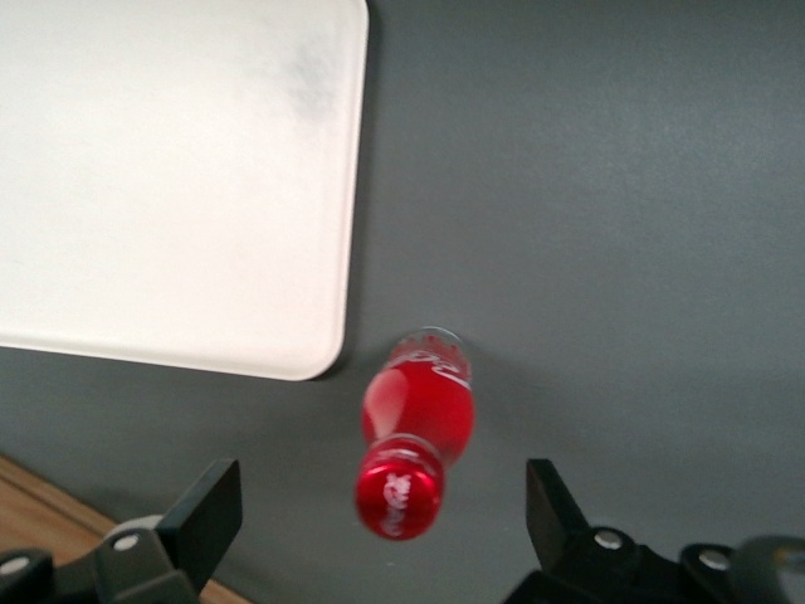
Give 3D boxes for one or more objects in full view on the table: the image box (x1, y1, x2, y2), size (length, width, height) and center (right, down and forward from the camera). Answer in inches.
red Coca-Cola bottle: [356, 327, 474, 540]; [1.9, 1.7, 6.9]; [0.4, 1.7, 9.3] in

